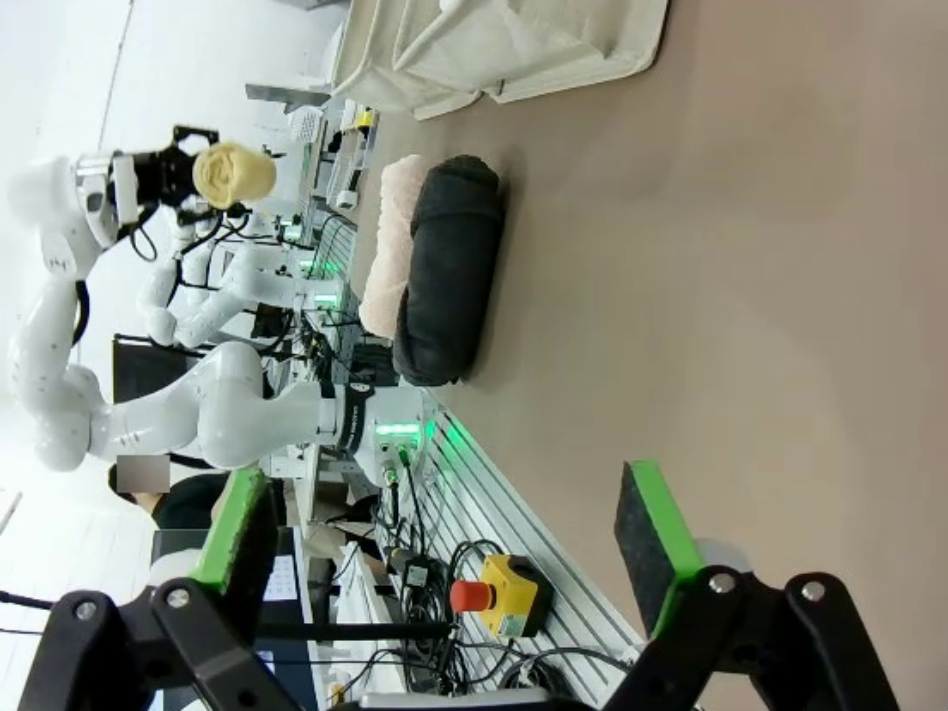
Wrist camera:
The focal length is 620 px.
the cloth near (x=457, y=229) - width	7.5 cm
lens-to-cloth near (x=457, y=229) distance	53.8 cm
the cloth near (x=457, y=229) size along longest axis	21.3 cm
